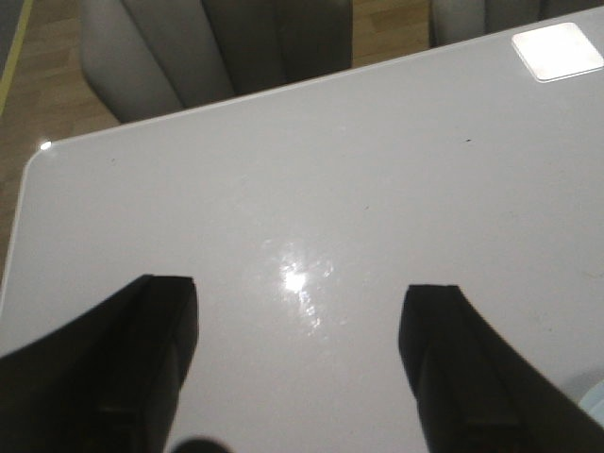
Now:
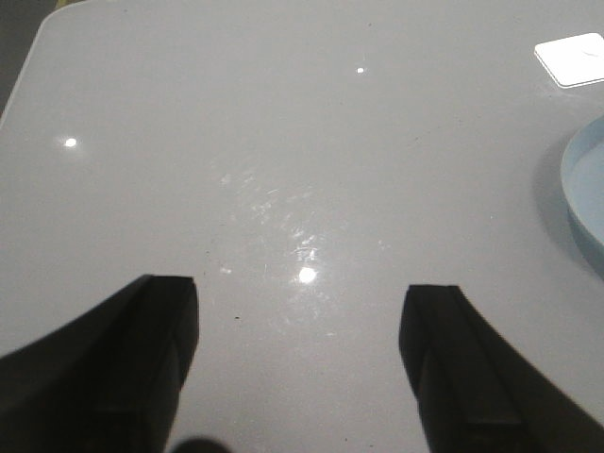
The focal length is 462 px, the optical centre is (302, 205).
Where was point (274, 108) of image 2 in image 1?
[278, 320]
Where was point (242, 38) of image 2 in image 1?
[239, 214]
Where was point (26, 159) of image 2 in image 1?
hidden
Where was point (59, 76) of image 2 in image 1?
[52, 254]
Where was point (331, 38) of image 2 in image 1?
[330, 223]
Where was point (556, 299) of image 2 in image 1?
out of view
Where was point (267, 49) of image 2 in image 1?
[266, 233]
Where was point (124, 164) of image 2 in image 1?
hidden
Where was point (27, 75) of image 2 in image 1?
[18, 249]
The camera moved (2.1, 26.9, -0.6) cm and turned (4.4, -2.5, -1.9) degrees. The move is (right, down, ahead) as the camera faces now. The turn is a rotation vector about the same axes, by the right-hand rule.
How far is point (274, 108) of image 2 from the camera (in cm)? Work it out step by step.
Same point in image 1: (278, 320)
Lens distortion: small
Corrected for the turn = (278, 320) rotated by (-4.4, 2.5, 1.9) degrees = (293, 358)
Shift in y = 358 - 108 = 250 px
Pixels from centre = 358 - 205 = 153 px
Depth = (focal length * move down - pixels from centre * move ahead) / shift = (462 * 26.9 - 153 * (-0.6)) / 250 = (12427.8 - (-91.8)) / 250 = 12519.6 / 250 = 50.1 cm
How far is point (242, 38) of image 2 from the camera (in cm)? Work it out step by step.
Same point in image 1: (239, 214)
Lens distortion: small
Corrected for the turn = (239, 214) rotated by (-4.4, 2.5, 1.9) degrees = (258, 248)
Shift in y = 248 - 38 = 210 px
Pixels from centre = 248 - 205 = 43 px
Depth = (focal length * move down - pixels from centre * move ahead) / shift = (462 * 26.9 - 43 * (-0.6)) / 210 = (12427.8 - (-25.8)) / 210 = 12453.6 / 210 = 59.3 cm
